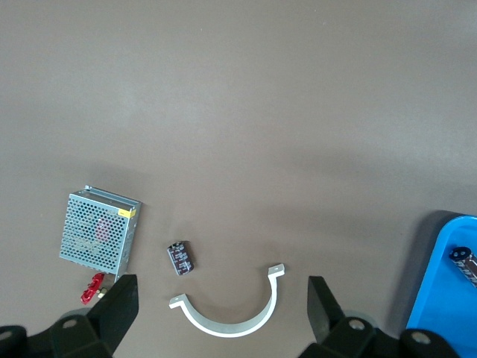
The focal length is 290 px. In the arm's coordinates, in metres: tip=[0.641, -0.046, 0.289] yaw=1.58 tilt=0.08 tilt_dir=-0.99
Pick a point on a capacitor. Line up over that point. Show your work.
Capacitor: at (179, 256)
Spot straight below the gripper: (247, 197)
Offset right in the picture ≈ -0.107 m
Offset up in the picture ≈ -0.091 m
Picture right, in the arm's axes = (cos(yaw), sin(yaw)) = (cos(1.58), sin(1.58)) = (-0.009, 1.000)
Picture up, in the arm's axes = (-sin(yaw), cos(yaw)) = (-1.000, -0.009)
Move = offset right × picture right + offset up × picture up = -0.107 × (-0.009, 1.000) + (-0.091) × (-1.000, -0.009) = (0.092, -0.106) m
Target = tip + move = (0.641, -0.046) + (0.092, -0.106) = (0.733, -0.152) m
Length of the move = √(0.092² + (-0.106)²) = 0.140 m
Lined up before the move (within 0.02 m)? 0.140 ≥ 0.02, so no
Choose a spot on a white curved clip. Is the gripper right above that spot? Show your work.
White curved clip: at (219, 330)
Spot straight below the gripper: (247, 197)
Offset right in the picture ≈ -0.050 m
Offset up in the picture ≈ -0.225 m
Picture right, in the arm's axes = (cos(yaw), sin(yaw)) = (cos(1.58), sin(1.58)) = (-0.009, 1.000)
Picture up, in the arm's axes = (-sin(yaw), cos(yaw)) = (-1.000, -0.009)
Move = offset right × picture right + offset up × picture up = -0.050 × (-0.009, 1.000) + (-0.225) × (-1.000, -0.009) = (0.225, -0.048) m
Target = tip + move = (0.641, -0.046) + (0.225, -0.048) = (0.866, -0.094) m
Length of the move = √(0.225² + (-0.048)²) = 0.230 m
Lined up (within 0.02 m)? 0.230 ≥ 0.02, so no
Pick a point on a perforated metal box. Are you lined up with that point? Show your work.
Perforated metal box: at (101, 218)
Spot straight below the gripper: (247, 197)
Offset right in the picture ≈ -0.222 m
Offset up in the picture ≈ -0.024 m
Picture right, in the arm's axes = (cos(yaw), sin(yaw)) = (cos(1.58), sin(1.58)) = (-0.009, 1.000)
Picture up, in the arm's axes = (-sin(yaw), cos(yaw)) = (-1.000, -0.009)
Move = offset right × picture right + offset up × picture up = -0.222 × (-0.009, 1.000) + (-0.024) × (-1.000, -0.009) = (0.026, -0.222) m
Target = tip + move = (0.641, -0.046) + (0.026, -0.222) = (0.667, -0.268) m
Length of the move = √(0.026² + (-0.222)²) = 0.224 m
Lined up (within 0.02 m)? 0.224 ≥ 0.02, so no
